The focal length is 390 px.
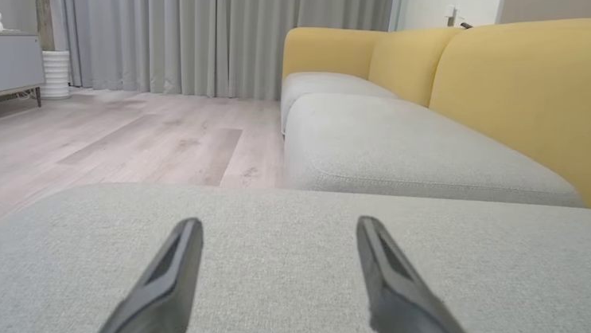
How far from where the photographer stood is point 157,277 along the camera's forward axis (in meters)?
0.08

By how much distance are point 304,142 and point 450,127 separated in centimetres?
43.0

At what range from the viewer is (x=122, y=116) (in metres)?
2.60

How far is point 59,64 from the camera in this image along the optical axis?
9.677 feet

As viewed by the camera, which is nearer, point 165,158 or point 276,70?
point 165,158

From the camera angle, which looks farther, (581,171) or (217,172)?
(217,172)

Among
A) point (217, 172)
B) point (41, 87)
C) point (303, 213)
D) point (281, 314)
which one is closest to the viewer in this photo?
point (281, 314)

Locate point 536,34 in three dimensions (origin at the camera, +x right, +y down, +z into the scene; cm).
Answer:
(65.7, -35.9, 110.4)

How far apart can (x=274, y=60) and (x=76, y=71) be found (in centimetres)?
190.9

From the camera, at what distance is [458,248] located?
0.36 meters

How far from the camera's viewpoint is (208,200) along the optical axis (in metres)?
0.45

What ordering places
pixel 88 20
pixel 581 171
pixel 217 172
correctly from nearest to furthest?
1. pixel 581 171
2. pixel 217 172
3. pixel 88 20

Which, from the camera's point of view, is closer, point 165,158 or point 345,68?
point 165,158

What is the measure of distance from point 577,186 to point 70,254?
950mm

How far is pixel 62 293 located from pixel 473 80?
55.00 inches

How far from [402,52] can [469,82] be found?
32.26 inches

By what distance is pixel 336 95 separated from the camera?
1585 mm

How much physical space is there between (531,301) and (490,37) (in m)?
1.25

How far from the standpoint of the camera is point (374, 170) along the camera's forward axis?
2.396 ft

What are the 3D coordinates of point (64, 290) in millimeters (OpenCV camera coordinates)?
(-170, 91, 270)

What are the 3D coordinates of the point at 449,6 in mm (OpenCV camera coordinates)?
(900, -931, 2374)

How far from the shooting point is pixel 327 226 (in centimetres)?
38.9

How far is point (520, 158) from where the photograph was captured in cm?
88.6
